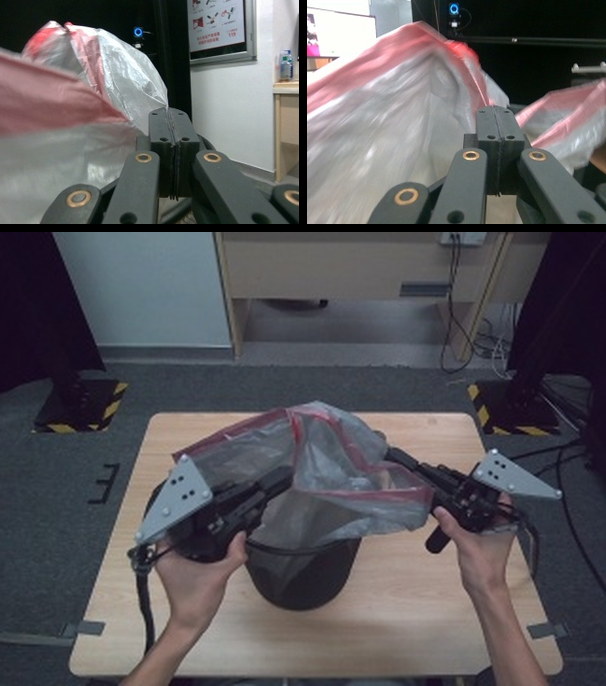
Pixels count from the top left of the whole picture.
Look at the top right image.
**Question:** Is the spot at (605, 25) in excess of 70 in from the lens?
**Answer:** No

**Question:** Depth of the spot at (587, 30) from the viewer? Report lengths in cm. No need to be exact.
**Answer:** Close to 93 cm.

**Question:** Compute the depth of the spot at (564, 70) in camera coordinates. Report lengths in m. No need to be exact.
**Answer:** I'd say 1.05 m.

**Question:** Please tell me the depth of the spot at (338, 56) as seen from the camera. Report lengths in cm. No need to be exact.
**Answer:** 170 cm, roughly.

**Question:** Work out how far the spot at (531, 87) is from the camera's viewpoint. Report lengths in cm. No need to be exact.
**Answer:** Roughly 121 cm from the viewpoint.

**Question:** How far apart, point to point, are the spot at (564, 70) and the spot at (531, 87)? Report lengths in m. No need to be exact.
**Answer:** Roughly 0.21 m.

